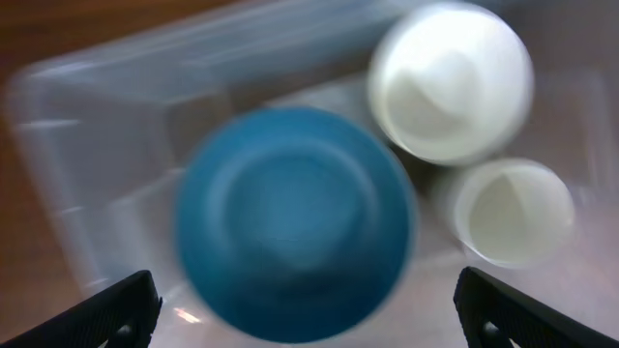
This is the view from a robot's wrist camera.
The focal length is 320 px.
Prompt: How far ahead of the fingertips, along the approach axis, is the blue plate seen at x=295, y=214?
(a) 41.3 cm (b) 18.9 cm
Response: b

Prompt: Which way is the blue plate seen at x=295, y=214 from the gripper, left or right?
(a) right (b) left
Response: b

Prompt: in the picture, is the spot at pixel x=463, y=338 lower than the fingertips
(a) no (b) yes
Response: b

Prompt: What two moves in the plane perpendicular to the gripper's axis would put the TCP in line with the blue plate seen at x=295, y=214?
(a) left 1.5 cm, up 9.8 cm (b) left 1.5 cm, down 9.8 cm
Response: b

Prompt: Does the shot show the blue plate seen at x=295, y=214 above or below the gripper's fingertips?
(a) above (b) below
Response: a

